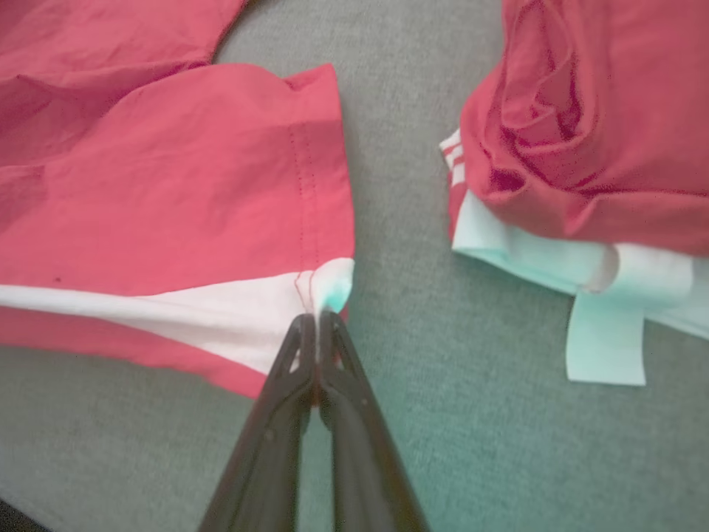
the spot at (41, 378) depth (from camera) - 0.165 m.
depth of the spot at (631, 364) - 0.138 m.
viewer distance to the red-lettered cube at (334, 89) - Not in the image.
